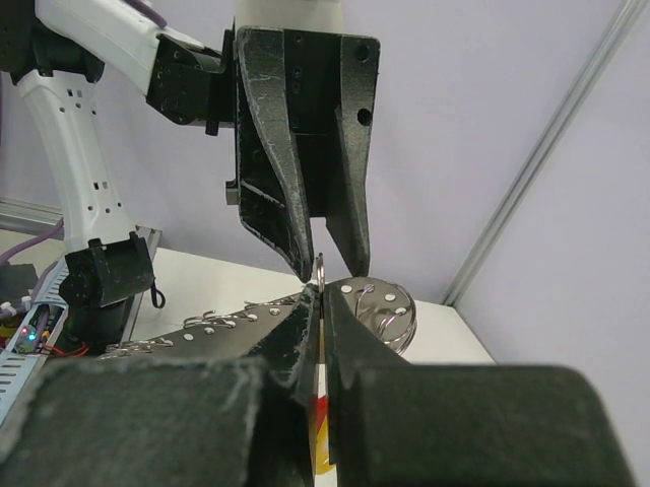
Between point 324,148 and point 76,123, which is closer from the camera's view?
point 324,148

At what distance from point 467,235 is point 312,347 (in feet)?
3.06

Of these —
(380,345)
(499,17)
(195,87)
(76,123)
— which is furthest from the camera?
(499,17)

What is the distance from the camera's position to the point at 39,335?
488 mm

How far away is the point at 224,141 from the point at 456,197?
51.6 centimetres

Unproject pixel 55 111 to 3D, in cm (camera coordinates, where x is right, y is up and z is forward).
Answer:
(-28.2, 14.1, 40.6)

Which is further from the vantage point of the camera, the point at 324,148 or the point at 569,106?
the point at 569,106

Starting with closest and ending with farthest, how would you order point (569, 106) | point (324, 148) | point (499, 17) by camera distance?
1. point (324, 148)
2. point (499, 17)
3. point (569, 106)

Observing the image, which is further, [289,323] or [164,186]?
[164,186]

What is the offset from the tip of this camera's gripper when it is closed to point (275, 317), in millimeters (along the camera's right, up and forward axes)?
(-19, -11, 12)

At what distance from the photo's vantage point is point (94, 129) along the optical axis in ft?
1.45

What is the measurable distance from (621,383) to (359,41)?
0.71 metres

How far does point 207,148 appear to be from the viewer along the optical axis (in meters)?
0.73

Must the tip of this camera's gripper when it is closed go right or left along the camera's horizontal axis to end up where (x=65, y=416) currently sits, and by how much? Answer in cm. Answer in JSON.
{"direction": "left", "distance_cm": 1.9}

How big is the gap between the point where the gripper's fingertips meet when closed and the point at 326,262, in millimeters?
751

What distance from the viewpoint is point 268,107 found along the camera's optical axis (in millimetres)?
185

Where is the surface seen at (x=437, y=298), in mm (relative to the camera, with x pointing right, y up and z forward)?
(290, -138, 1035)

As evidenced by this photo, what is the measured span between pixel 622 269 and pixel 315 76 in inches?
27.45

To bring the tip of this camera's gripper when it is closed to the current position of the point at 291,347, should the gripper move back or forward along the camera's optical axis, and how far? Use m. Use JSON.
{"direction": "back", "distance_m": 0.062}

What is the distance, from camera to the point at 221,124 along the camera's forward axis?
0.32 meters

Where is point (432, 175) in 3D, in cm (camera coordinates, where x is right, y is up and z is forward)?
(22.8, 15.4, 85.3)

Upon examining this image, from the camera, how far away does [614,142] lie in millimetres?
723

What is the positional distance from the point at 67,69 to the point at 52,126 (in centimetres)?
6.3

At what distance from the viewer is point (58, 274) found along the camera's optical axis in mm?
582

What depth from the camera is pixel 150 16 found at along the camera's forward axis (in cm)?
34.7

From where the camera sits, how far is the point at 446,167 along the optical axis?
852mm
